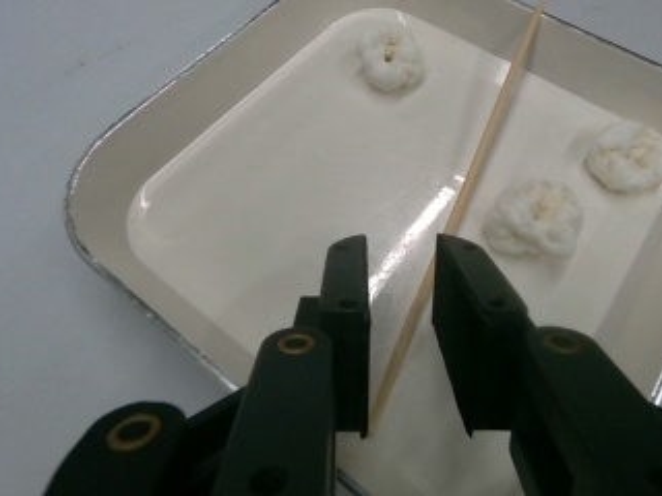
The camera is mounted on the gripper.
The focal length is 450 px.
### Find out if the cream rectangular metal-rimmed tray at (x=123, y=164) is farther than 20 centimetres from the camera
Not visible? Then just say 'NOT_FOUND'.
no

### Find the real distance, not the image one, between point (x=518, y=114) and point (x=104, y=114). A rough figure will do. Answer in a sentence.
Measured in 3D, the distance from point (x=518, y=114) to point (x=104, y=114) is 14 centimetres.

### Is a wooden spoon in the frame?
no

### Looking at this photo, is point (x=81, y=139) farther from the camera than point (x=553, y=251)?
yes

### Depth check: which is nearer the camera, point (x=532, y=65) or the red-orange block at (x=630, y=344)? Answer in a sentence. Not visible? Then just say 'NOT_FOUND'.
NOT_FOUND

